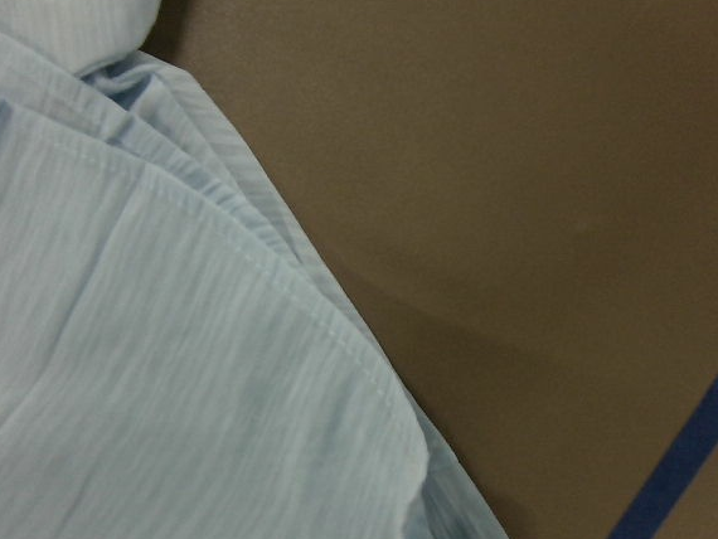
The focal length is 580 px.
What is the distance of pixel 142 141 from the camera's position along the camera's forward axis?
0.181 metres

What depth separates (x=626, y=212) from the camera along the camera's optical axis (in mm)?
169

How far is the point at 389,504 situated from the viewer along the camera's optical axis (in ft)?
0.518

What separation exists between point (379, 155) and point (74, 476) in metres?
0.136

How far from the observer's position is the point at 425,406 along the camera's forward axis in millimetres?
172

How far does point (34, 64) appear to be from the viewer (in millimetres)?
184

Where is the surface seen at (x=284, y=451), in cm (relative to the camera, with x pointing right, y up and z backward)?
(-2.2, -5.3, -17.0)

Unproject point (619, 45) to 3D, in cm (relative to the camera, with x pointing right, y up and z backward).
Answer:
(7.7, 6.6, -17.3)

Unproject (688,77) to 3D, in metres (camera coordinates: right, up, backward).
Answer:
(0.096, 0.056, -0.170)

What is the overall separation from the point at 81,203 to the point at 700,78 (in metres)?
0.191

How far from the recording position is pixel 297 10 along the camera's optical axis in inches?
7.32

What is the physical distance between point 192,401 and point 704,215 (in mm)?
159

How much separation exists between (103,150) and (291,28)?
71mm

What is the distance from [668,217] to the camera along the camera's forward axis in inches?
6.61

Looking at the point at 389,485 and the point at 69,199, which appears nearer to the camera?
the point at 389,485

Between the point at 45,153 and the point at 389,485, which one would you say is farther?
the point at 45,153

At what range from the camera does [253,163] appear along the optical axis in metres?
0.183

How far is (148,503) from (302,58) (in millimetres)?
145

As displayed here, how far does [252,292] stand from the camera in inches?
6.89

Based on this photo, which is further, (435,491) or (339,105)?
(339,105)

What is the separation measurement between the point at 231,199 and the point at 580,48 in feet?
0.376
